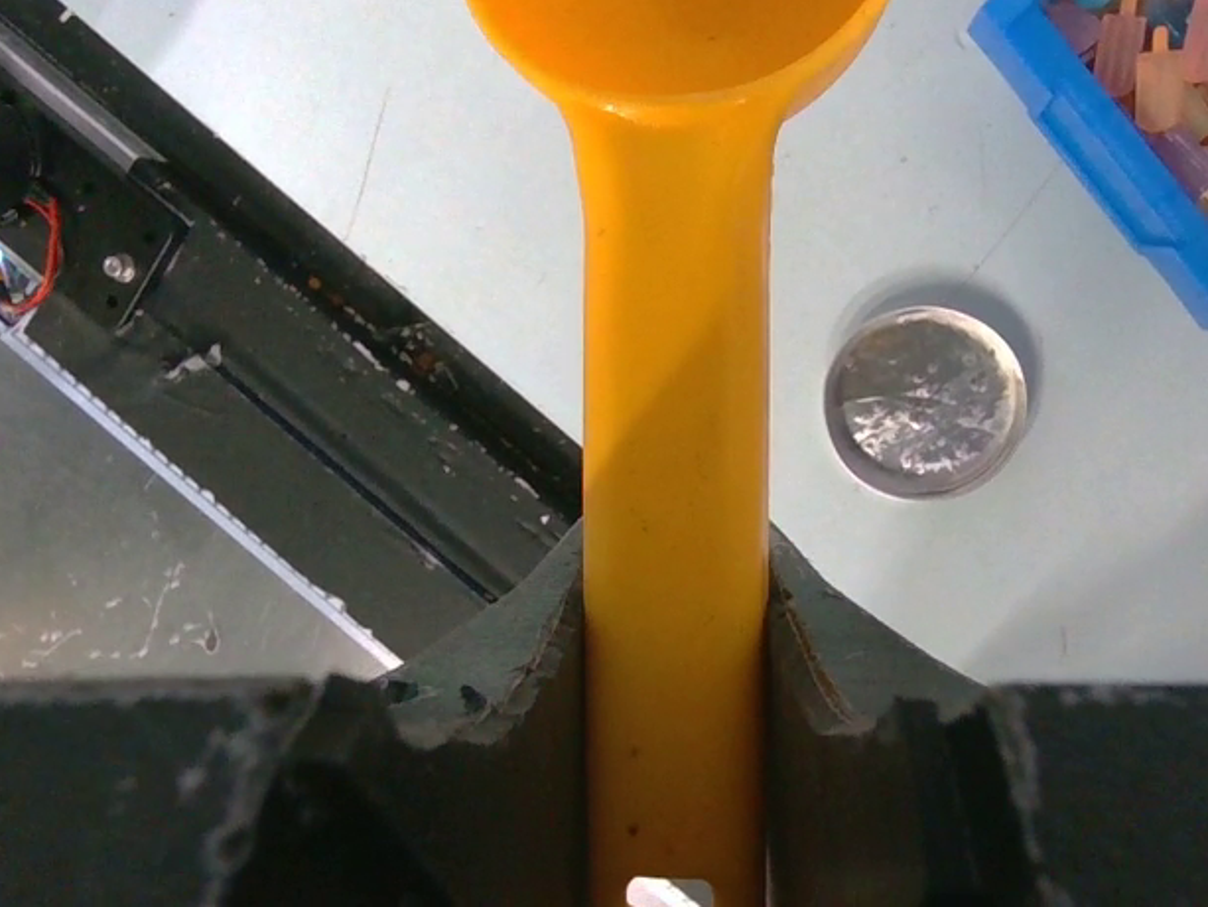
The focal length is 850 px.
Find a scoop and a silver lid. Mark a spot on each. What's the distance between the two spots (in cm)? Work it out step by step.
Scoop: at (680, 50), depth ≈ 9.6 cm
Silver lid: at (925, 393), depth ≈ 37.7 cm
Offset across the image ≈ 11.2 cm
Depth offset = 37.7 - 9.6 = 28.1 cm
Total distance = √(offset across the image² + depth offset²) = √(11.2² + 28.1²) = 30.2 cm
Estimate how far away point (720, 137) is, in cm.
9.8
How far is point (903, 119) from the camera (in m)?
0.362
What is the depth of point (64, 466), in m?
0.455
